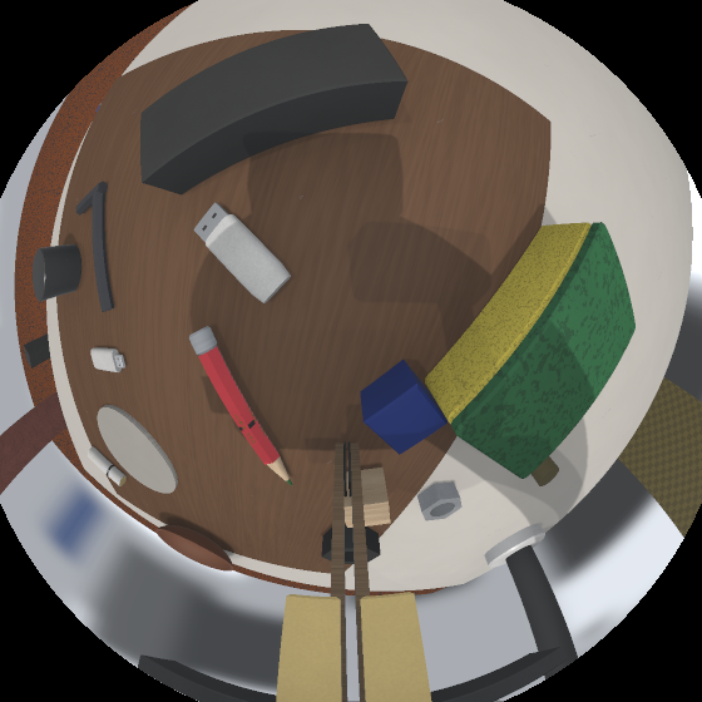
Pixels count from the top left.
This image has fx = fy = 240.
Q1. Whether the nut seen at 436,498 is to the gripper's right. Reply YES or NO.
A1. YES

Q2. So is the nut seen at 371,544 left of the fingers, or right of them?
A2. right

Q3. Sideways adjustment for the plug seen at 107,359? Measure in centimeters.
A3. 14.4cm to the left

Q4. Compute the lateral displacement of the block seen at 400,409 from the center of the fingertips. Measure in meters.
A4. 0.018m to the right

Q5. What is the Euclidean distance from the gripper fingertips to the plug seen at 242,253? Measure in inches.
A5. 3.8in

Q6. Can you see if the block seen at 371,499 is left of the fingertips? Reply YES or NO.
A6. NO

